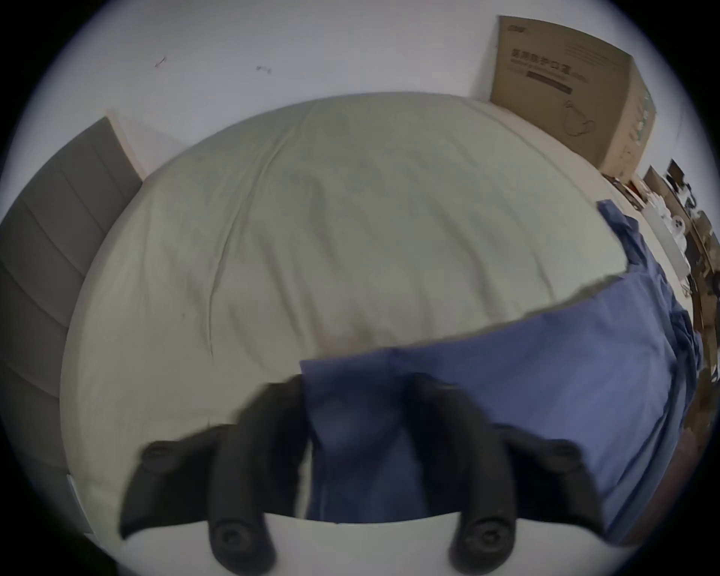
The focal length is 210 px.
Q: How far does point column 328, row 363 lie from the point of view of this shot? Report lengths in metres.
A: Maybe 0.136 metres.
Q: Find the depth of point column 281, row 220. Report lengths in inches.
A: I'd say 7.1 inches.
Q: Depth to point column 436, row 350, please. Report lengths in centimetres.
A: Approximately 13.6 centimetres.
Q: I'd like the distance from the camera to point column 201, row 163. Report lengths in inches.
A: I'd say 13.8 inches.
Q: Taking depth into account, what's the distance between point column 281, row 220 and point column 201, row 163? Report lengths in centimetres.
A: Roughly 41.4 centimetres in a straight line.
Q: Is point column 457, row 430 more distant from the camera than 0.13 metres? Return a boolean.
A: False
